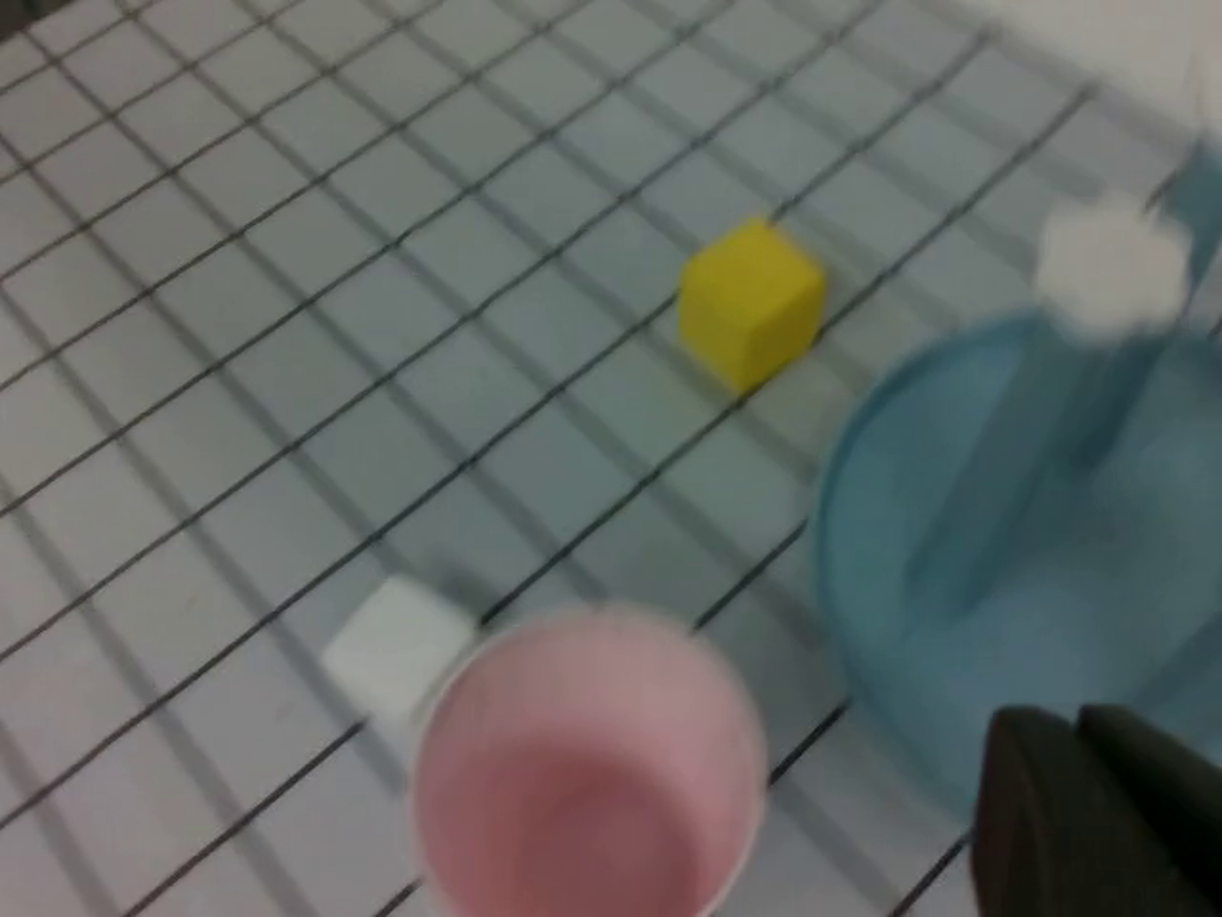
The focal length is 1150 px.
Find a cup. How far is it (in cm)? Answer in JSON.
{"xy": [587, 768], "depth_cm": 34.7}
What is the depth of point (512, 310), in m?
0.450
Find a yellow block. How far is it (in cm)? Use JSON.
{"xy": [749, 287], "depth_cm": 40.5}
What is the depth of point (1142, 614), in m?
0.361
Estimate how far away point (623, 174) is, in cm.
48.3
